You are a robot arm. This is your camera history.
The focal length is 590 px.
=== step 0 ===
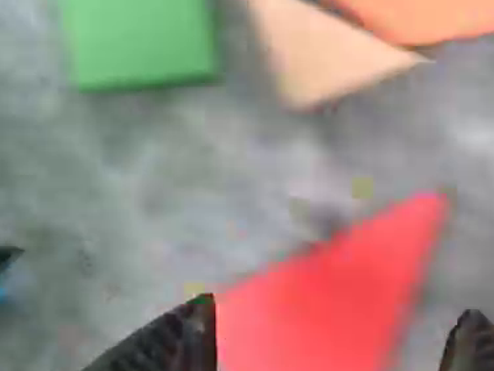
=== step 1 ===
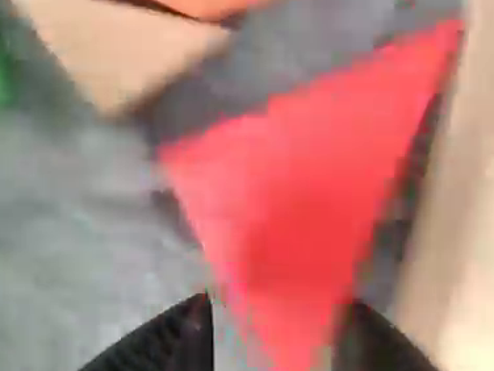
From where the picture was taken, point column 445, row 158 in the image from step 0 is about 15.0 centimetres away.
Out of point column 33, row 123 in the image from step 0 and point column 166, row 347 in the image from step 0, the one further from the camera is point column 33, row 123 in the image from step 0.
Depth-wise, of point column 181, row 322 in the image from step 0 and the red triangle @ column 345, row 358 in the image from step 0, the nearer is point column 181, row 322 in the image from step 0.
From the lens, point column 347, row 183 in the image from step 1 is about 12.2 centimetres away.
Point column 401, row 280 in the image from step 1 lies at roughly 14.1 centimetres from the camera.
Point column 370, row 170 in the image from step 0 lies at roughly 15.2 centimetres from the camera.
